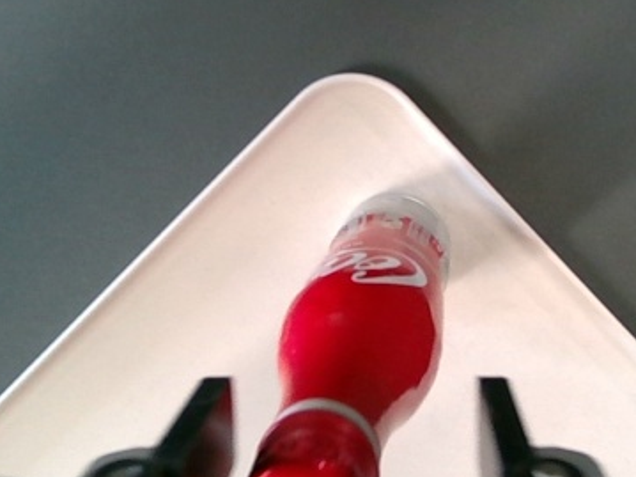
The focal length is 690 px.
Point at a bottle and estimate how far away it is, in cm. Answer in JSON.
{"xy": [358, 343], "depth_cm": 17.6}
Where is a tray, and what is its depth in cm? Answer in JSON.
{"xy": [197, 305], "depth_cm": 33.4}
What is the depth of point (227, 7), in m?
0.312
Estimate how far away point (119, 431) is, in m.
0.348
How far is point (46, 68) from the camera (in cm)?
32.4
